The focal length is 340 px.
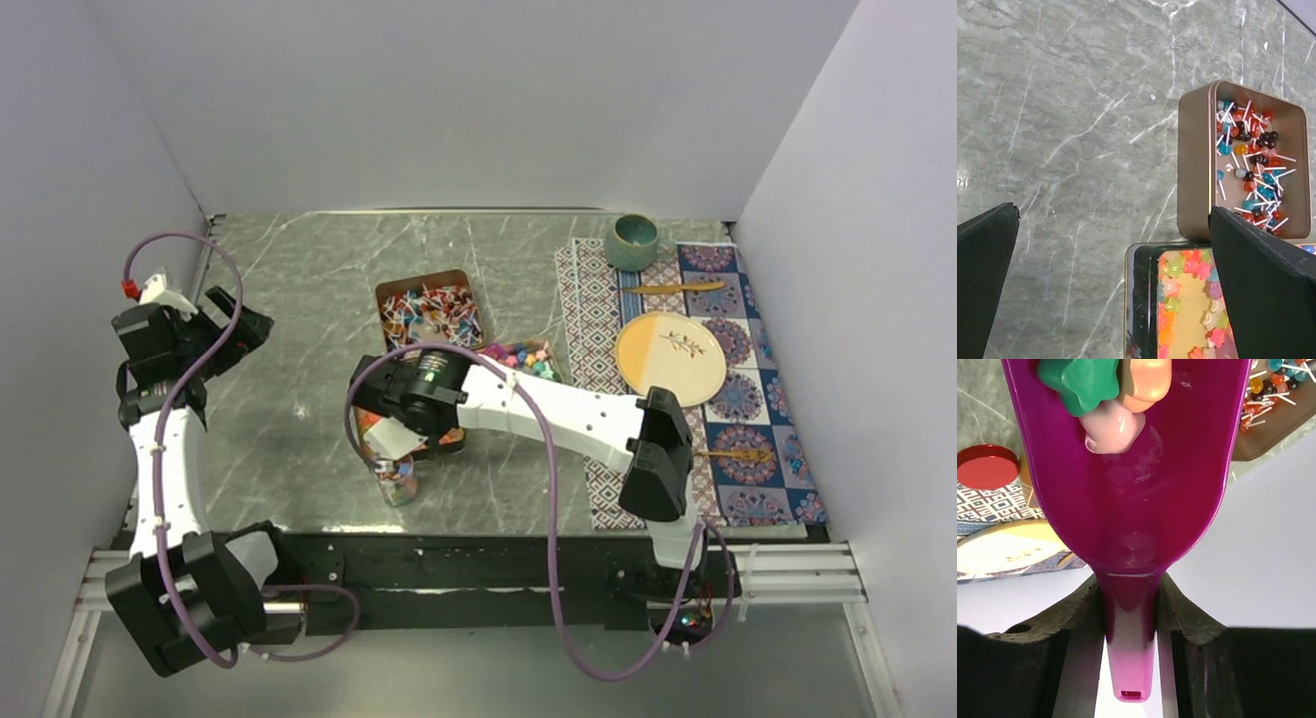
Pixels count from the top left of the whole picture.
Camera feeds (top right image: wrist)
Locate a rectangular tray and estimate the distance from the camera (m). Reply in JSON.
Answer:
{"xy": [1141, 310], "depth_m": 0.336}

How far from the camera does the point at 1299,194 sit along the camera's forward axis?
47.8 cm

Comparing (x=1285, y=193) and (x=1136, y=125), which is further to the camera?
(x=1285, y=193)

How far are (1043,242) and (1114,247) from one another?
76 mm

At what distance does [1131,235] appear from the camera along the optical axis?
0.373m

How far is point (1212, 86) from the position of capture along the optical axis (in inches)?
15.14

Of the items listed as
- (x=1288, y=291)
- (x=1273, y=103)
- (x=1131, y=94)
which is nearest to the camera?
(x=1288, y=291)

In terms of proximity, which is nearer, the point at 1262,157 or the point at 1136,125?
the point at 1136,125

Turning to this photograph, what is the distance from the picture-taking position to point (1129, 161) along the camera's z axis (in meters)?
0.378

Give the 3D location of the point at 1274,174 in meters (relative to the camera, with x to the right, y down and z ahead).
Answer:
(0.198, -0.008, 0.496)

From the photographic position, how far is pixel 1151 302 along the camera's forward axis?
0.325 meters

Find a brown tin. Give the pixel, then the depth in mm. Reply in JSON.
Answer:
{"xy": [1193, 170], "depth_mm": 392}

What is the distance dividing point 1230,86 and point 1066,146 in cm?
20.8

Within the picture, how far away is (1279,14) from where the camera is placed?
56.7cm

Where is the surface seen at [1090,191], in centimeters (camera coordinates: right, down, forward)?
(-4.7, 1.3, 34.9)

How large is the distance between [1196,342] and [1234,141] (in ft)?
0.851

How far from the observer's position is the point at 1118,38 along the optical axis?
38.3 cm

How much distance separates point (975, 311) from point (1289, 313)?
0.302ft

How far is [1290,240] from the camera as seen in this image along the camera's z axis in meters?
0.444
